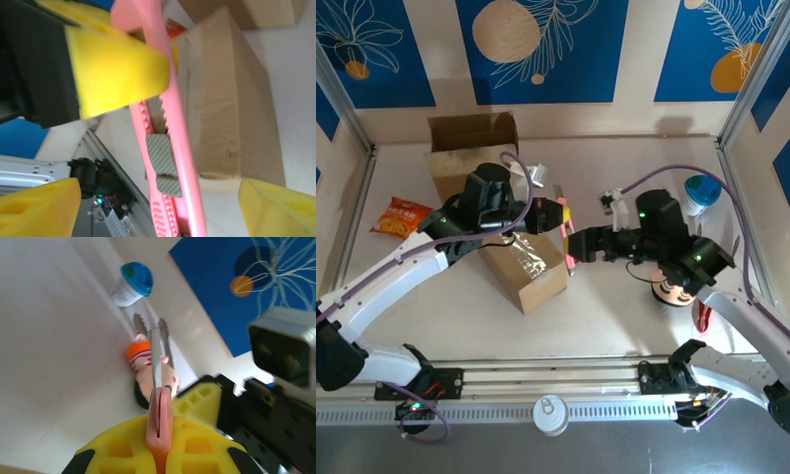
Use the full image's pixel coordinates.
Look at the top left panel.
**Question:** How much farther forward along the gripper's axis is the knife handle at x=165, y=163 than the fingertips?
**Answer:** 0.8 cm

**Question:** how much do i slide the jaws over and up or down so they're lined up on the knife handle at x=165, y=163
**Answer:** 0.3 cm right; 0.9 cm up

